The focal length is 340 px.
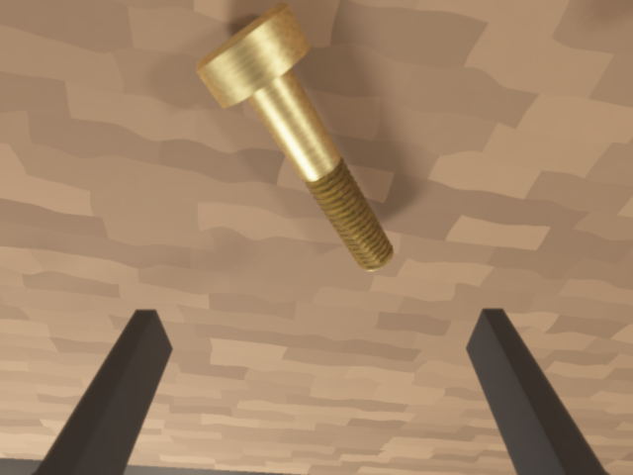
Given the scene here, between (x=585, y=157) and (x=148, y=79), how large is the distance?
20.1 cm

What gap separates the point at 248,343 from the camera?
24.8 cm

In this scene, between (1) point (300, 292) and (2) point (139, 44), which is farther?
(1) point (300, 292)

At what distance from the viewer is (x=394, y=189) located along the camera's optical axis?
0.172 meters

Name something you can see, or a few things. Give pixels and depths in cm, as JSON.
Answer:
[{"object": "bolt", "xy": [295, 124], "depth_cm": 12.3}]

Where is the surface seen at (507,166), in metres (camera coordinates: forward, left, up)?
(0.165, -0.093, 0.034)

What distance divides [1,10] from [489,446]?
19.34 inches

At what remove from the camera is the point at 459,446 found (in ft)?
1.187

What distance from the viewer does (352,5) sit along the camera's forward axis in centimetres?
12.5

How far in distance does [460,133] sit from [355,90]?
5.3 centimetres

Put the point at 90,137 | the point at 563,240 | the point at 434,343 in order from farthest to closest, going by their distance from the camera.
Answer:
the point at 434,343 > the point at 563,240 > the point at 90,137

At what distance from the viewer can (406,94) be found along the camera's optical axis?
14.4cm

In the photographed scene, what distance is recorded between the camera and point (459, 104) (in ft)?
0.482

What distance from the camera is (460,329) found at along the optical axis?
0.241 meters

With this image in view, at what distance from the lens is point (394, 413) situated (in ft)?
1.033

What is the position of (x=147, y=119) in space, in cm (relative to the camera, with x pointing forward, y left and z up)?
(14.9, 7.4, 5.2)

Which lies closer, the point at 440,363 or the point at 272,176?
the point at 272,176

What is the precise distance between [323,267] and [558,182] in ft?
0.427
